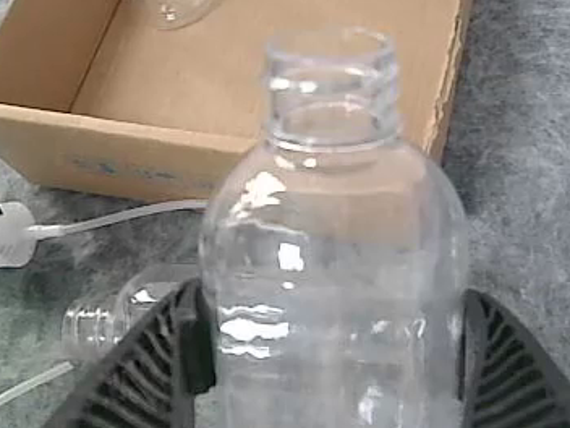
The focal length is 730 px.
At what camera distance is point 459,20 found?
22.4 centimetres

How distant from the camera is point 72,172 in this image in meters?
0.267

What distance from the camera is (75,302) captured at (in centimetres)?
26.8

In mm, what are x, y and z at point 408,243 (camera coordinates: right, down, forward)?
(22, 5, 129)

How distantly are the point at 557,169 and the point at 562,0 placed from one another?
73 mm

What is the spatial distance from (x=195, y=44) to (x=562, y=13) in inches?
5.78

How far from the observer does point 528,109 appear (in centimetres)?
25.2

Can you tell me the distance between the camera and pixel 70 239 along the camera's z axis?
281 millimetres

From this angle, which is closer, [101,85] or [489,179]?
[489,179]

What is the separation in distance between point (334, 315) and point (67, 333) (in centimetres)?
15.9

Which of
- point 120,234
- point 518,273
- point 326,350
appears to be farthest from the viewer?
point 120,234

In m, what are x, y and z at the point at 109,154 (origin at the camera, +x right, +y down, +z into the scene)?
(-0.056, -0.019, 0.242)

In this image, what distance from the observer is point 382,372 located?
132mm

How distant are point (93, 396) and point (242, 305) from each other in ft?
0.109

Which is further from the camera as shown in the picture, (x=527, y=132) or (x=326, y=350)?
(x=527, y=132)

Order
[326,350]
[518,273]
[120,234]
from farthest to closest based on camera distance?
[120,234]
[518,273]
[326,350]

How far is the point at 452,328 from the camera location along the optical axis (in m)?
0.131

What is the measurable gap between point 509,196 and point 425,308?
0.124 metres

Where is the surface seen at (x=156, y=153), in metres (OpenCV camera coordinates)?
(-0.039, -0.019, 0.231)

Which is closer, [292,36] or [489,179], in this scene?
[489,179]

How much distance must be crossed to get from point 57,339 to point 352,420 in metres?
0.157

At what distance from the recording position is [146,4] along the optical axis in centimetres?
31.6

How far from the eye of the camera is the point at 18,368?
0.263 metres
